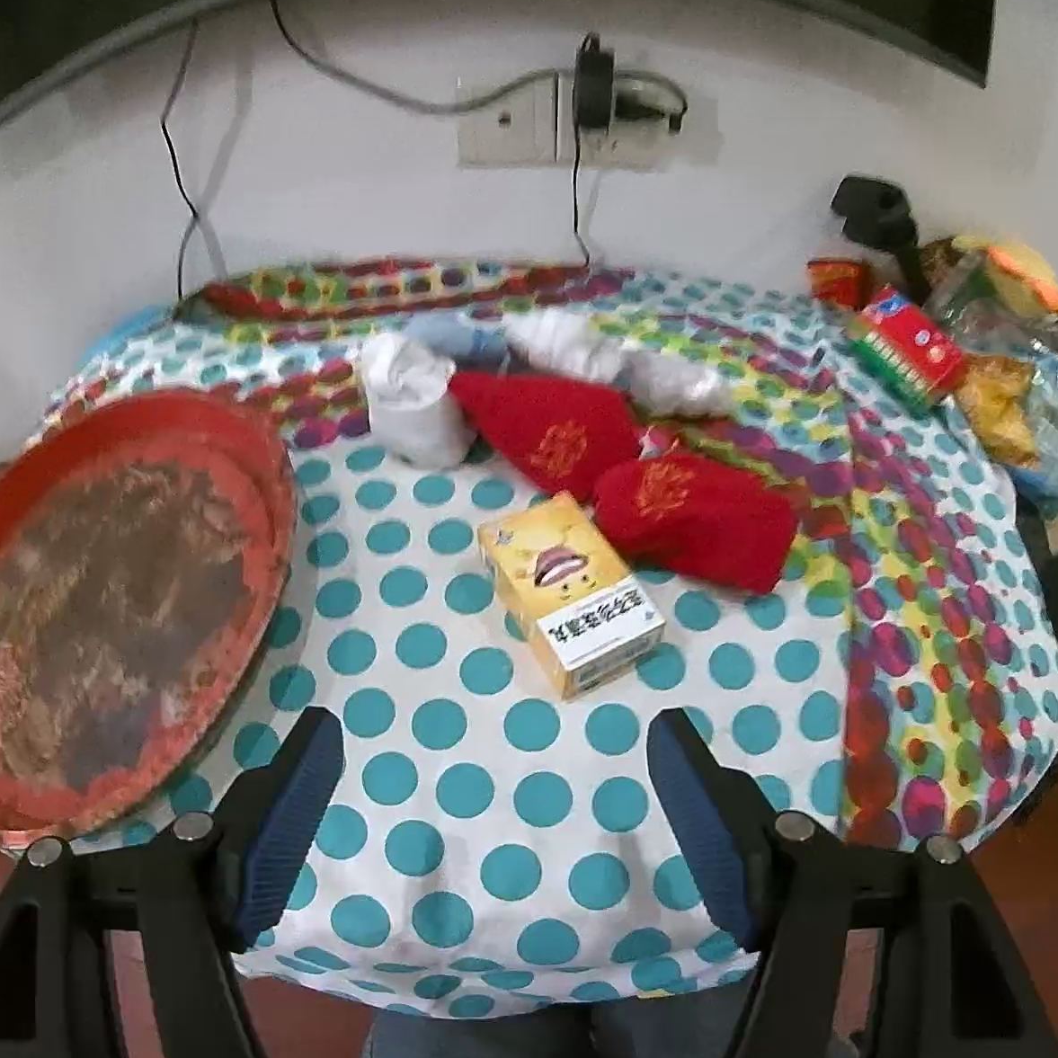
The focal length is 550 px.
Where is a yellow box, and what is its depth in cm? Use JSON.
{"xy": [584, 616], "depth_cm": 23.3}
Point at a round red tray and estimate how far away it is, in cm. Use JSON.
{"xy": [90, 619], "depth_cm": 26.7}
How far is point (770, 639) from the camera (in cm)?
25.1
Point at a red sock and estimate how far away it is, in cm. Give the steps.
Position in the image: (559, 429)
Edges: (472, 421), (638, 452)
Size in pixels = sqrt((638 - 472)^2 + (452 - 421)^2) = 169 px
True size ≈ 9.2 cm
Depth = focal length * true size / size in pixels = 550 * 9.2 / 169 = 29.9 cm
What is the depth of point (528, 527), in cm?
26.0
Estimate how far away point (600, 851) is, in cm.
20.0
